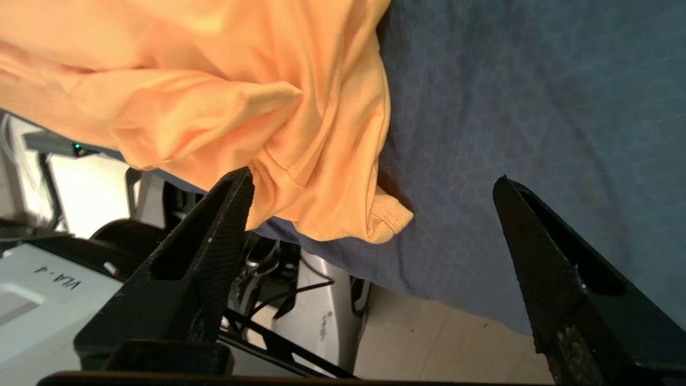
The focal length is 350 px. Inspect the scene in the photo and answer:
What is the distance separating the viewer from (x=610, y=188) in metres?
0.170

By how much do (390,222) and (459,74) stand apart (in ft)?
0.279

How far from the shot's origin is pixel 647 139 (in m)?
0.159

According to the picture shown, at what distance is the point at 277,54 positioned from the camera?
15.7 cm

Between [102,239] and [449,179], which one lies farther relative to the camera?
[102,239]

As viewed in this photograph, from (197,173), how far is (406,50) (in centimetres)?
14.0

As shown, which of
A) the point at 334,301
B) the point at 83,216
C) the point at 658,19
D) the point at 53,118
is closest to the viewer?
the point at 658,19

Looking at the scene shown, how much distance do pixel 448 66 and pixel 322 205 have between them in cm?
9.9

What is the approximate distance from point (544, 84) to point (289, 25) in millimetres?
123

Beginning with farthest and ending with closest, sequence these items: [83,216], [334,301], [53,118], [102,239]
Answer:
1. [83,216]
2. [334,301]
3. [102,239]
4. [53,118]

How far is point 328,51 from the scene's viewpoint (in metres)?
0.147

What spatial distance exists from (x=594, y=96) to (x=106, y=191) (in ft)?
4.687

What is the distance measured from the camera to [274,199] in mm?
203

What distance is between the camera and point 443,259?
218 mm

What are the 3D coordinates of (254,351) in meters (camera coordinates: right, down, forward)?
(-0.091, 0.159, 0.341)

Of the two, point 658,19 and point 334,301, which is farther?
point 334,301

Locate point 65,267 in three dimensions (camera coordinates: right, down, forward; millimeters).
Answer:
(-335, 89, 405)

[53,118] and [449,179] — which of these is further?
[53,118]

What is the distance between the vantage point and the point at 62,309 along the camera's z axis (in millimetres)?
349

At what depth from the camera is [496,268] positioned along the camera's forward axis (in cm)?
20.7

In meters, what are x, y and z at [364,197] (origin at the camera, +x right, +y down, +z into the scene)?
(0.010, 0.003, 0.184)

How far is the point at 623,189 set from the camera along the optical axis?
0.169 meters

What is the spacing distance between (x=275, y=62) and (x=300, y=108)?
2.4 centimetres
